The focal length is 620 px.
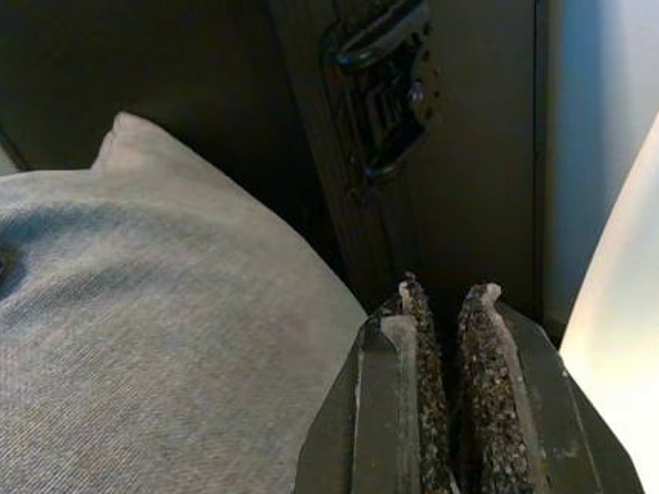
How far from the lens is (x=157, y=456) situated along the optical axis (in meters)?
0.150

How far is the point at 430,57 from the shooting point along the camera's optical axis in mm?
378

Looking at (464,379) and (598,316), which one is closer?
(464,379)

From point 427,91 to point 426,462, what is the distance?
0.340 m

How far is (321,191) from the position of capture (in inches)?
13.52

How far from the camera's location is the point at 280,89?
307 mm

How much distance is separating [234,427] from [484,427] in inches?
3.93

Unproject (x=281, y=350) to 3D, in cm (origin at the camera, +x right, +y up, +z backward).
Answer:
(-1.4, -3.2, -19.4)

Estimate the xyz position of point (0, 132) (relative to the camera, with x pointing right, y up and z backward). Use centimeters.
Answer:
(-29.1, 10.2, -58.2)

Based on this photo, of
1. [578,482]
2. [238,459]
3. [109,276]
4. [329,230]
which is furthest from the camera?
[329,230]

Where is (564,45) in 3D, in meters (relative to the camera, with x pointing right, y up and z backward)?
(0.229, 0.197, -0.590)

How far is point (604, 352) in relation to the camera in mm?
369

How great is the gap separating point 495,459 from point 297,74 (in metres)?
0.254

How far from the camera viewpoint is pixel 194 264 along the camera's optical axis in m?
0.211

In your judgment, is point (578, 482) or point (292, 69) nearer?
point (578, 482)

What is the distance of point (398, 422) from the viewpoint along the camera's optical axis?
0.239ft

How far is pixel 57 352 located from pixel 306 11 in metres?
0.191

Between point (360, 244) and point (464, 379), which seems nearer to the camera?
point (464, 379)

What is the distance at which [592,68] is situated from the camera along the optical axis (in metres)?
0.595

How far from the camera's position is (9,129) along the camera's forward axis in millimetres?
566

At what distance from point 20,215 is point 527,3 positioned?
43.6 cm

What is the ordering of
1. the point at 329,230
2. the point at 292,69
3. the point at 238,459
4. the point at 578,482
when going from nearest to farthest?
the point at 578,482
the point at 238,459
the point at 292,69
the point at 329,230
